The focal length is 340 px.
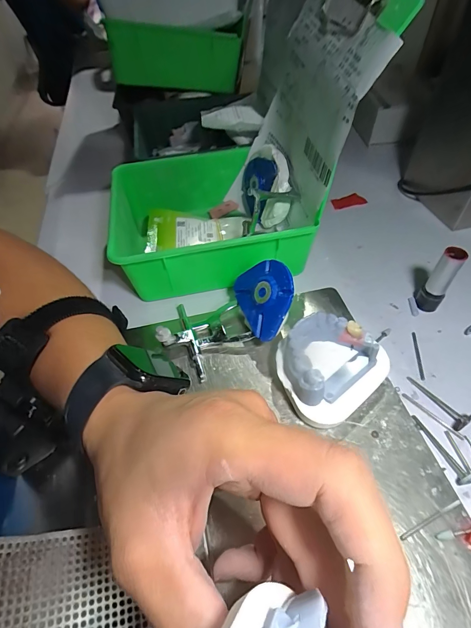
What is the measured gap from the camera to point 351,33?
213mm

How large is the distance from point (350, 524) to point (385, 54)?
8.96 inches

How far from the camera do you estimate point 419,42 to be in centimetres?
55.3

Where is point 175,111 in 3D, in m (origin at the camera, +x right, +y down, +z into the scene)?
(-0.087, -0.291, 0.483)

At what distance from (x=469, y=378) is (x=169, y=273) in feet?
0.810

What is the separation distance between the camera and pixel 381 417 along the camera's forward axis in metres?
0.233

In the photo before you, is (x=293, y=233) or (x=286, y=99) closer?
(x=293, y=233)

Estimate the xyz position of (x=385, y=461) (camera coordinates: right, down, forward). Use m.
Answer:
(0.096, 0.095, 0.216)

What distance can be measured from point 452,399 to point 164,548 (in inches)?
8.68

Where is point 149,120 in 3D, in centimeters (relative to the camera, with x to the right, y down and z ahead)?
(-13.2, -29.5, 51.4)

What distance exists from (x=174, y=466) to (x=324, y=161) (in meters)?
0.233

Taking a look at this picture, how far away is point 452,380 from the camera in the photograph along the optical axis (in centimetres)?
24.9

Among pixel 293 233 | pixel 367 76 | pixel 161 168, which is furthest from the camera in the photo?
pixel 161 168

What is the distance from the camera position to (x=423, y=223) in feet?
1.190

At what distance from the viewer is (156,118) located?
511 mm

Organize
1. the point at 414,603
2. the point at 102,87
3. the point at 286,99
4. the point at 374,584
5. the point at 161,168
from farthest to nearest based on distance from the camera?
the point at 102,87 > the point at 161,168 > the point at 286,99 > the point at 414,603 > the point at 374,584

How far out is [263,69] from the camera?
0.414 meters

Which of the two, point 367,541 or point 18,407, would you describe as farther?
point 18,407

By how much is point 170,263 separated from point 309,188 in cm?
13.3

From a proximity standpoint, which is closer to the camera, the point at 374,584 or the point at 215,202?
the point at 374,584

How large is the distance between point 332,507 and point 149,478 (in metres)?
0.065

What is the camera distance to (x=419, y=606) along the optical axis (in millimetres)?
171

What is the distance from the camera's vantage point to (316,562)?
0.364 ft
